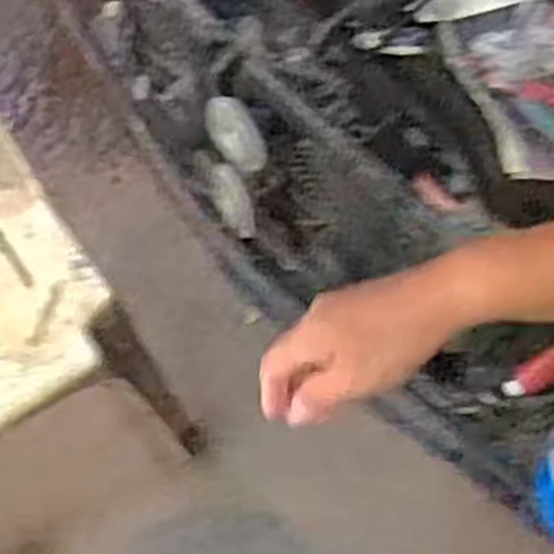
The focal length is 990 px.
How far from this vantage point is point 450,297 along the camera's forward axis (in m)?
0.59

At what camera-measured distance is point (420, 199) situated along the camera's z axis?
3.285 feet

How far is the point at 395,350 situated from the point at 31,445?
1132 millimetres

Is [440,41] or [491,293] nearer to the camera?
[491,293]

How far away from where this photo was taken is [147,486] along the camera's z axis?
162.7 cm

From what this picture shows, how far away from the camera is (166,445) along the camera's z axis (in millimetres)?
1648

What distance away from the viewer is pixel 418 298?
1.951ft

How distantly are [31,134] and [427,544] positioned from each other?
1083 mm

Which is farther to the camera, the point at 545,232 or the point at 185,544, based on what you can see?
the point at 185,544

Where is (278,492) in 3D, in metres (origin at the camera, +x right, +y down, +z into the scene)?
(0.004, 0.353, 1.643)

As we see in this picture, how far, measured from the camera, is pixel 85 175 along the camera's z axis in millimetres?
1894

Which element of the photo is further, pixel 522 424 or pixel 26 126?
pixel 26 126

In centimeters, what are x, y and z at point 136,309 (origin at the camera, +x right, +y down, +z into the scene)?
(-24.1, 5.5, 173.8)

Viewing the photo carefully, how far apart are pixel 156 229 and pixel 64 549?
1.885 feet

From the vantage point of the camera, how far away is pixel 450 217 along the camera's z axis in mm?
978

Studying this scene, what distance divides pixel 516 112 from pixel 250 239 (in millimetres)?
402

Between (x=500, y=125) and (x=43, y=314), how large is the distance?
63.4cm

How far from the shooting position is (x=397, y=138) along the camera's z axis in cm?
101.5

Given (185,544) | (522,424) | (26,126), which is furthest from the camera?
(26,126)

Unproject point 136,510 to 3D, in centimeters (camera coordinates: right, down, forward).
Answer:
(-22.1, 37.1, 161.1)

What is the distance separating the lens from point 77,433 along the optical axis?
163.2 cm

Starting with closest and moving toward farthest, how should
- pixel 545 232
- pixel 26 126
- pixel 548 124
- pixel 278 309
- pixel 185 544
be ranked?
pixel 545 232, pixel 548 124, pixel 278 309, pixel 185 544, pixel 26 126

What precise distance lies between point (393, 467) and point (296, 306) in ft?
1.65
